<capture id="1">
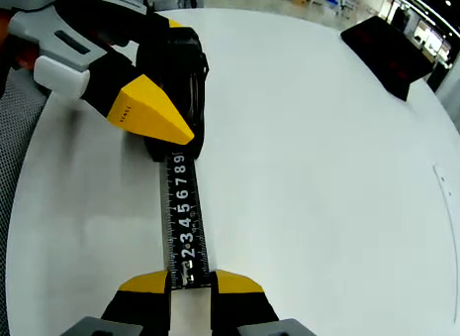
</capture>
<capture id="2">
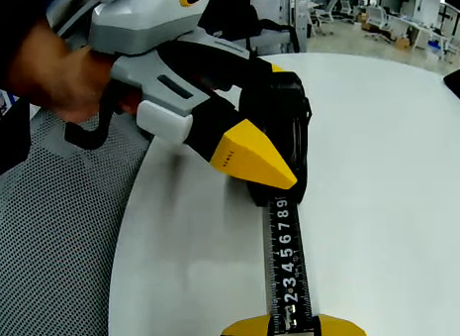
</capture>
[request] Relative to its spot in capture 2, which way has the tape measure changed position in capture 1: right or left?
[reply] left
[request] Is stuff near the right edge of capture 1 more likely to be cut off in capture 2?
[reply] yes
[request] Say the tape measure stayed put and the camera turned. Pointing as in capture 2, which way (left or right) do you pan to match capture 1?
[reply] right
